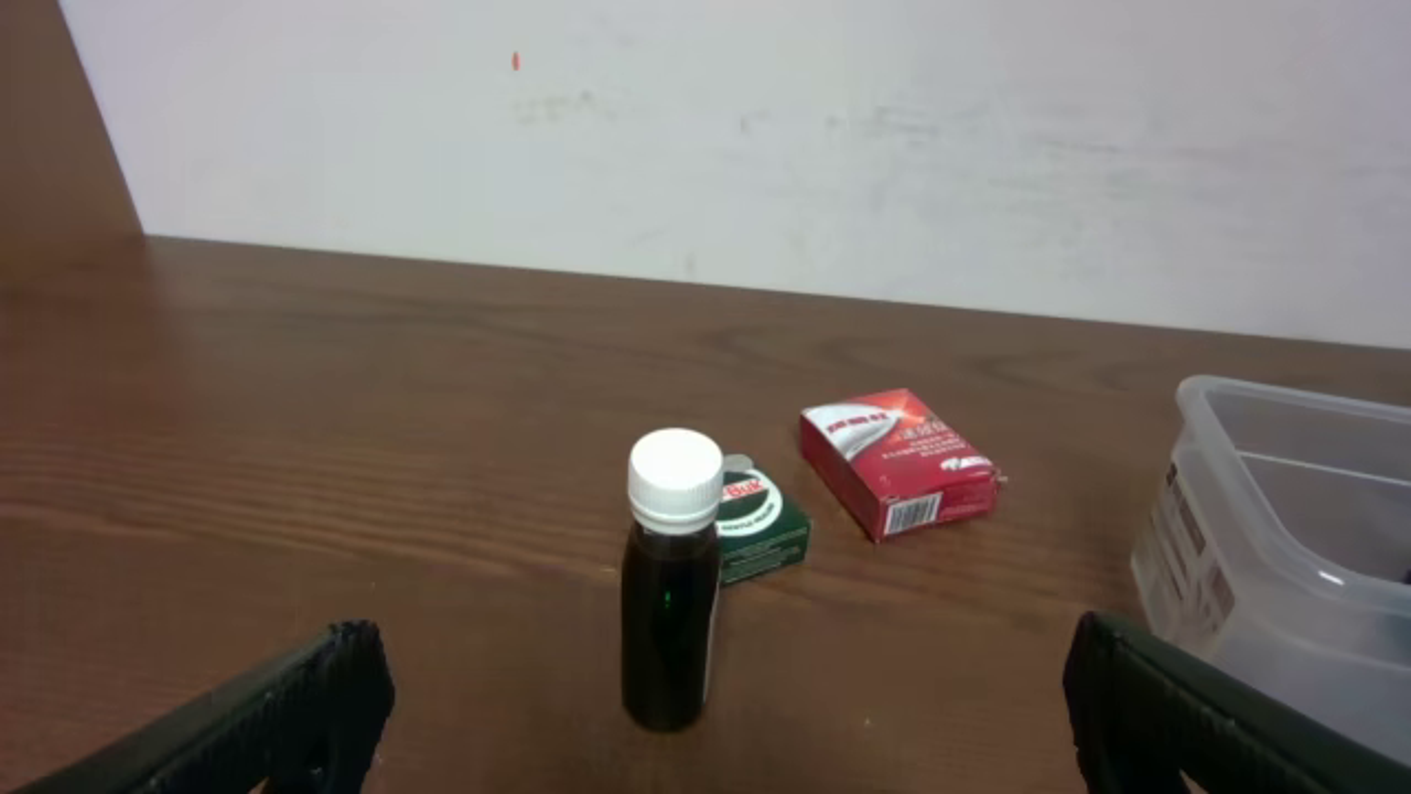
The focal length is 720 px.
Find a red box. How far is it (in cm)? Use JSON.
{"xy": [909, 475], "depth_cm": 35.1}
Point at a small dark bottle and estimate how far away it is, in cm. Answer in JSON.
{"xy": [673, 466], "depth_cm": 21.4}
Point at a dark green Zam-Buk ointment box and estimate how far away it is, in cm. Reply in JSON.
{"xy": [761, 521], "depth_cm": 32.4}
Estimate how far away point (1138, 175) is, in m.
0.537
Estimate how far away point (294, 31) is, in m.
0.534
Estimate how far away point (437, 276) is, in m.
0.598
